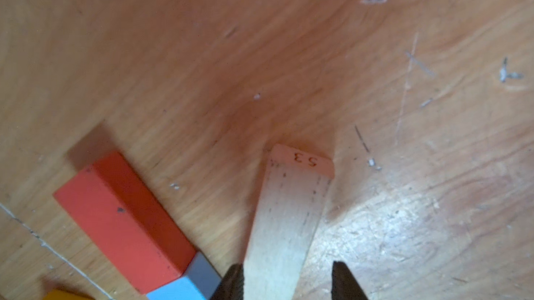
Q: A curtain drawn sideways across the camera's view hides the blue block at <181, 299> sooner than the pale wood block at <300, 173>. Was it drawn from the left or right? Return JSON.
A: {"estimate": "left"}
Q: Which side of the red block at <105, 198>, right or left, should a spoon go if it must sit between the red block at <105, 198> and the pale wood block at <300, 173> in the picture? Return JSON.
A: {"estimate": "right"}
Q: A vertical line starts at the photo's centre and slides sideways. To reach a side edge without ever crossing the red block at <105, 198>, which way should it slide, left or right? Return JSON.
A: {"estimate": "right"}
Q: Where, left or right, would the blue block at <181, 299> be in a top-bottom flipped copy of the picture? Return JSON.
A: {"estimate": "left"}
